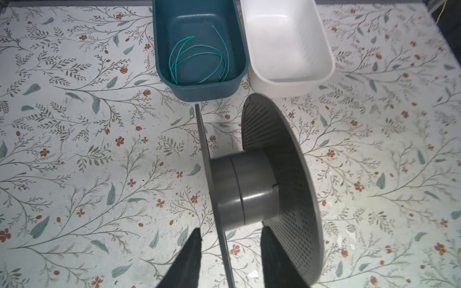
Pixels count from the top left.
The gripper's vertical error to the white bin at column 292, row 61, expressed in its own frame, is 8.0 cm up.
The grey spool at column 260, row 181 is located 5.5 cm from the end effector's fingertips.
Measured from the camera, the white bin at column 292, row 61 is 38.0 cm away.
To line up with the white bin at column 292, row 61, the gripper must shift right.
